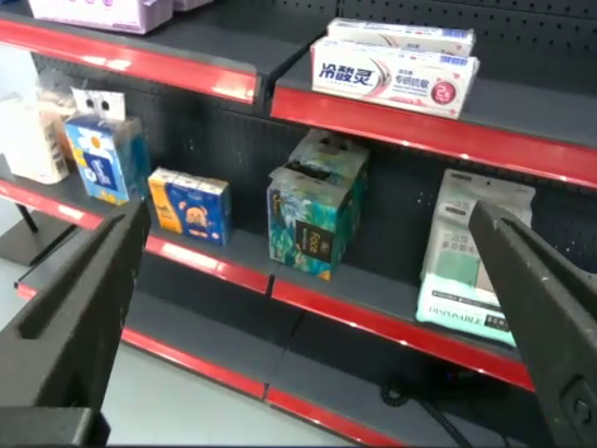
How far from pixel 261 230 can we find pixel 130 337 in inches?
19.98

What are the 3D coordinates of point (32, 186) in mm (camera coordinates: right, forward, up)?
(-638, 966, 89)

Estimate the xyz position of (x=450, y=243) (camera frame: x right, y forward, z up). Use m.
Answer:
(0.273, 0.765, -0.036)

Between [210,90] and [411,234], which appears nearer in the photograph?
[210,90]

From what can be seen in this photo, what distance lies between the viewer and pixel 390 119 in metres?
0.52

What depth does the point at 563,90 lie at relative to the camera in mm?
572

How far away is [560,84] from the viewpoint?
0.59 m

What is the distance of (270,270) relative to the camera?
81.3cm

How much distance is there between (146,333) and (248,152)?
0.55 metres

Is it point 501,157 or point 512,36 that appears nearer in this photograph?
point 501,157

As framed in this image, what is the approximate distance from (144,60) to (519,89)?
51.9cm

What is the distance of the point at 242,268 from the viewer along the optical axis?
0.82 meters

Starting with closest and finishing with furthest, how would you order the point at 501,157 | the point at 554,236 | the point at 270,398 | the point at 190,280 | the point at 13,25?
1. the point at 501,157
2. the point at 13,25
3. the point at 554,236
4. the point at 270,398
5. the point at 190,280

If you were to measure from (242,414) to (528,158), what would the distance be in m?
0.88

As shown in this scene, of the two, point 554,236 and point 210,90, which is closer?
point 210,90

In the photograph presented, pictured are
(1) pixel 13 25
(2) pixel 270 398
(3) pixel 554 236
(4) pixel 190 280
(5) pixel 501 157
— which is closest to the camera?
(5) pixel 501 157

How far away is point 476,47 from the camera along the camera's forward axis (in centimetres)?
67.2

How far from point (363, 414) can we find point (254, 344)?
0.31m

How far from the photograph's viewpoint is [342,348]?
1.08m

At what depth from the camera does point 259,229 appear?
0.90m

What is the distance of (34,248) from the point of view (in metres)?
1.43

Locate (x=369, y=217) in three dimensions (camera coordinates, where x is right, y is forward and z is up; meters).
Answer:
(0.152, 0.912, 0.014)

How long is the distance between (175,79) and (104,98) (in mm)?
320
